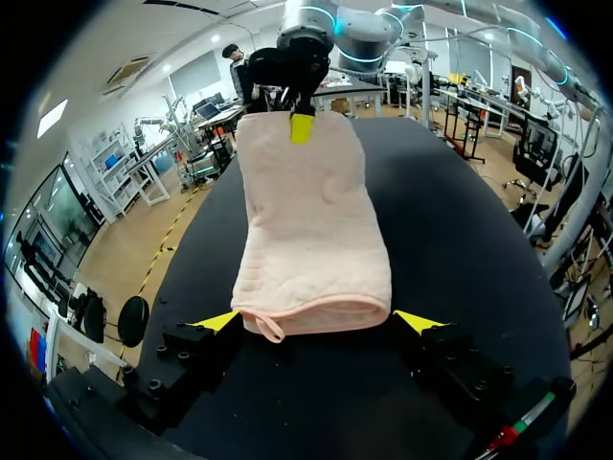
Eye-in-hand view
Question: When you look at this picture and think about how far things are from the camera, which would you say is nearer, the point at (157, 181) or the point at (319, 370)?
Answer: the point at (319, 370)

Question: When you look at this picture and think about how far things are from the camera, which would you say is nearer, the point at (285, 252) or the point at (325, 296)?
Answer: the point at (325, 296)

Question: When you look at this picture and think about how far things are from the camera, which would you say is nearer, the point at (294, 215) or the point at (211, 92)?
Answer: the point at (294, 215)

